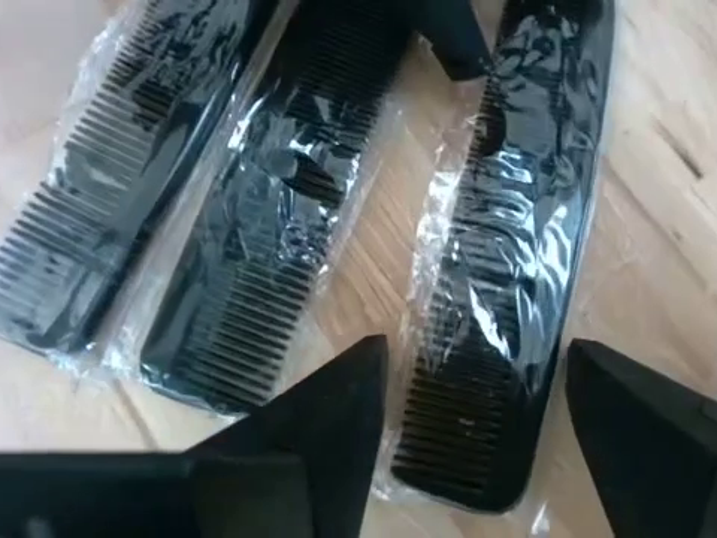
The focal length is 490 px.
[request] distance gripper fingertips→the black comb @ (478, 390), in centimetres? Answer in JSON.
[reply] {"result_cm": 1.7}
